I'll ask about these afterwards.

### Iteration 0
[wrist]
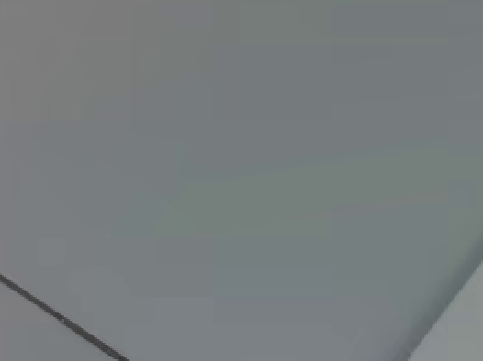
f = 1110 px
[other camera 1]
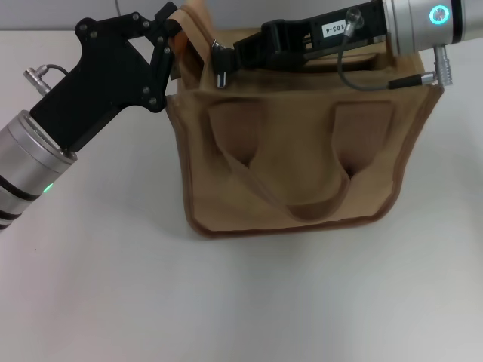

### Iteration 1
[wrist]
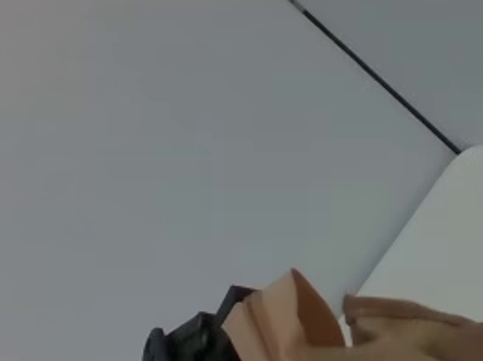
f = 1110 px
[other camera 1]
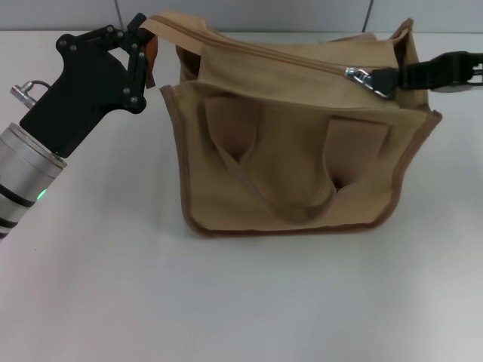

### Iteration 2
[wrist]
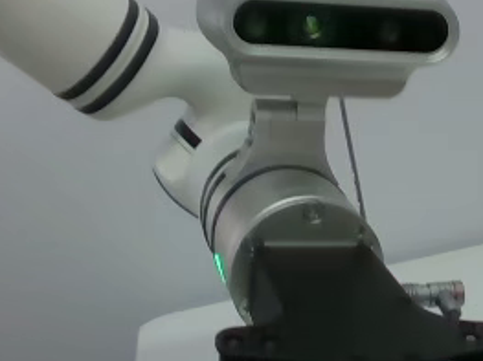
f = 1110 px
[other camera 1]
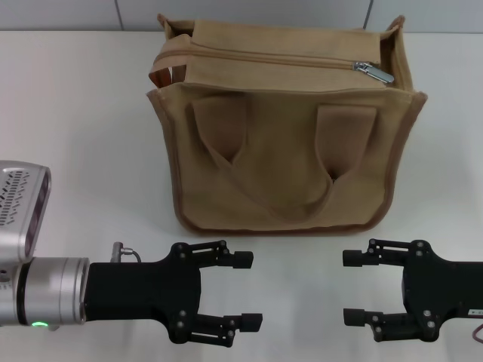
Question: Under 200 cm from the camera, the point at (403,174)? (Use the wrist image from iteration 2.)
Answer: Yes

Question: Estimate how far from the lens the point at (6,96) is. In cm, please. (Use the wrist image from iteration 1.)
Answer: 85.6

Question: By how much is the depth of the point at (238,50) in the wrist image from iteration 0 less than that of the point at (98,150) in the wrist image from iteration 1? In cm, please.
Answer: 14.3

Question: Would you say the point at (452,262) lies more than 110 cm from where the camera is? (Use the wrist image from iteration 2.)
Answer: No

